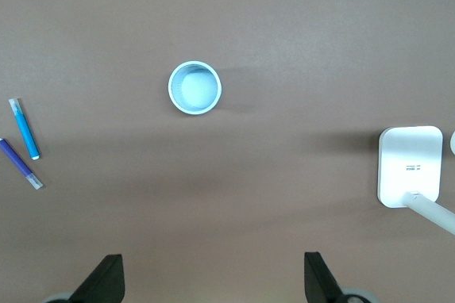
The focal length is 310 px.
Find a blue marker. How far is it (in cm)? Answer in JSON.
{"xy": [14, 103], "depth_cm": 63.1}
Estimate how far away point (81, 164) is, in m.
0.657
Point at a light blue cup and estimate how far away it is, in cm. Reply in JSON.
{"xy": [194, 86], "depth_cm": 60.8}
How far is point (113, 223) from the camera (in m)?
0.681
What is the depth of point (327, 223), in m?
0.662
